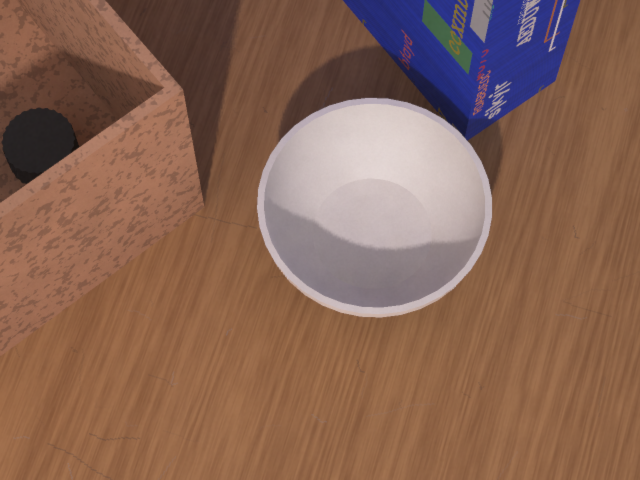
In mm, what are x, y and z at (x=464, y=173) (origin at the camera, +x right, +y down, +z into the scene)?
(66, -30, 691)

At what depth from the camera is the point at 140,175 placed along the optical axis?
0.64 m

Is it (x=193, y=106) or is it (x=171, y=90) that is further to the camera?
(x=193, y=106)

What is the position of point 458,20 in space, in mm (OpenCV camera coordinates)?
(59, -94, 645)

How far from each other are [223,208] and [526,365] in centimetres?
15.9

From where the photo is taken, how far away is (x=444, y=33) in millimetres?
666

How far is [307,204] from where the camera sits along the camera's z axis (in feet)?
2.32

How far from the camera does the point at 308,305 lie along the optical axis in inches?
27.40

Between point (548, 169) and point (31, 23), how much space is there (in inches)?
10.37

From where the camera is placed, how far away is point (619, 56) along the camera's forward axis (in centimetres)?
74.4

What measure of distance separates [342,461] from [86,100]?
216 mm

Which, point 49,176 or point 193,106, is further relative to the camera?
point 193,106

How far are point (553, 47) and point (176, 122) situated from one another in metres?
0.19

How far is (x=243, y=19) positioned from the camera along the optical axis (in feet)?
2.47

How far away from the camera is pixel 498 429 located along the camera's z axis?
26.55 inches

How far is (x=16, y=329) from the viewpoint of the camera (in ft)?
2.22

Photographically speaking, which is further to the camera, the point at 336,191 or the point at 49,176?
the point at 336,191
